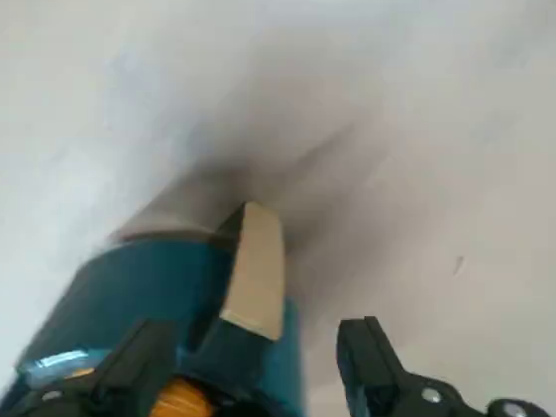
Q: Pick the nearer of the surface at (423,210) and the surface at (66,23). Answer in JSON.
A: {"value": "surface at (66,23)"}
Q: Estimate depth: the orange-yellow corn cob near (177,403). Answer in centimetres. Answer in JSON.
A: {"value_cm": 24.1}
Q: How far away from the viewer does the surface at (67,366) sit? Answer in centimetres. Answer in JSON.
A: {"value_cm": 21.9}
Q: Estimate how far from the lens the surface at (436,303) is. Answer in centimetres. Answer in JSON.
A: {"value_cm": 35.6}
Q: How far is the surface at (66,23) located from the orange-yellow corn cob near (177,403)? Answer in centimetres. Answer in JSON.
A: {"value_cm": 25.3}
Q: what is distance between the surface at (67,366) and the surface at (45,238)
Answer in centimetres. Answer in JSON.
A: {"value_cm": 15.3}
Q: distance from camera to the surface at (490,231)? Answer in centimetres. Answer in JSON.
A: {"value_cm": 31.5}
